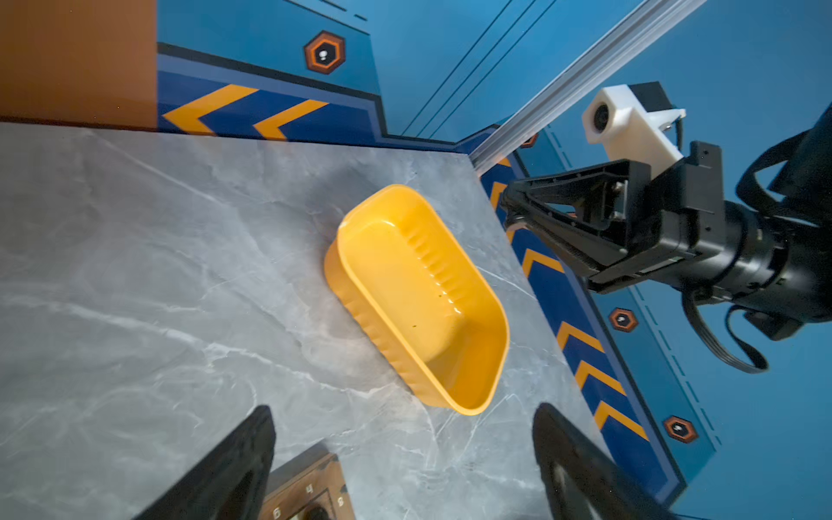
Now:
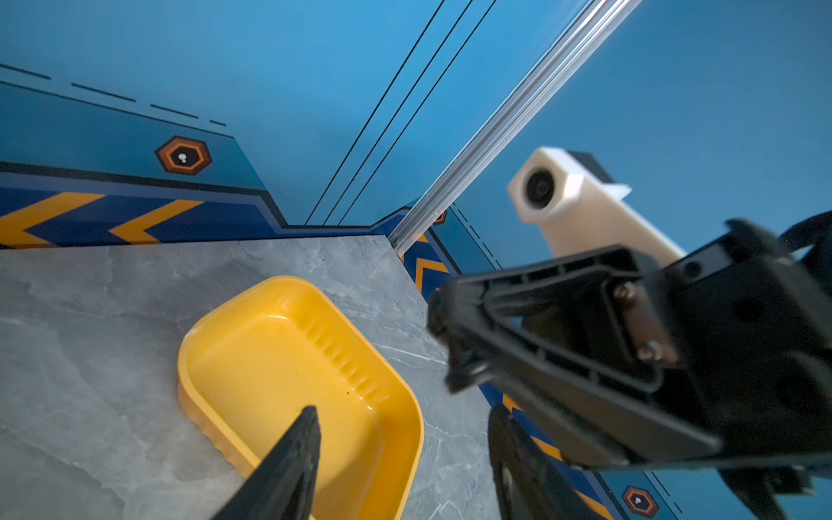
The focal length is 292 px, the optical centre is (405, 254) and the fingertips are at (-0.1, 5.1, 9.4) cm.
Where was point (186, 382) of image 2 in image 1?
[345, 263]
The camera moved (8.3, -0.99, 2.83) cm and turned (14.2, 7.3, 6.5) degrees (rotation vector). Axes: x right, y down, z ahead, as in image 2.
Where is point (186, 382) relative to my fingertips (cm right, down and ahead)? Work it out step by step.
Match in image 1: (345, 263)
Lens distortion: small
With the camera's turn undone = (345, 263) rotated by (-14.2, -7.3, -6.5) degrees = (307, 349)
Disparity in x = 307 - 186 = 121 px
Pixels from centre = 307 - 405 = -98 px
Depth = (focal length * move right - pixels from centre * move ahead) / disparity = (292 * 8.3 - (-98) * 2.83) / 121 = (2423.6 - (-277.34)) / 121 = 2700.94 / 121 = 22.3 cm
Right of the camera: about -16.8 cm
Down from the camera: about 9.2 cm
Offset = (right, down, depth) - fingertips = (-16.8, 9.2, 22.3) - (-0.1, 5.1, 9.4) = (-16.7, 4.1, 12.9) cm
Between the fingers? no
